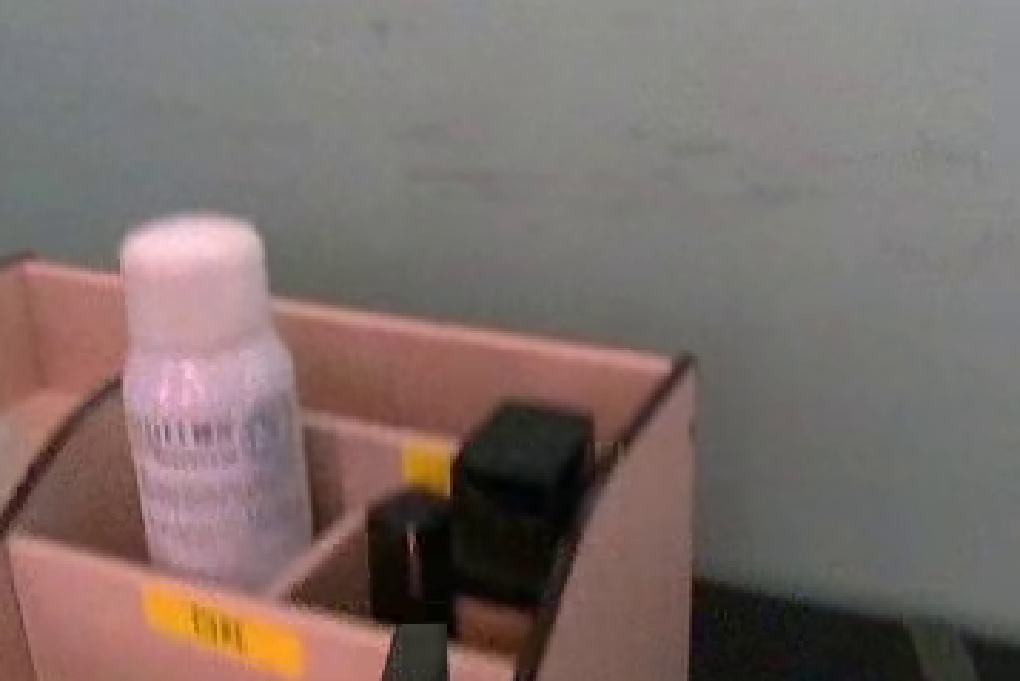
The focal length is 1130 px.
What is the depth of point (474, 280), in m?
0.477
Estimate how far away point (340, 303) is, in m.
0.506
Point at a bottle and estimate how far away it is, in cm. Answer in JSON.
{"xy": [209, 368], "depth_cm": 28.3}
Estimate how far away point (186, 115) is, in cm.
49.8
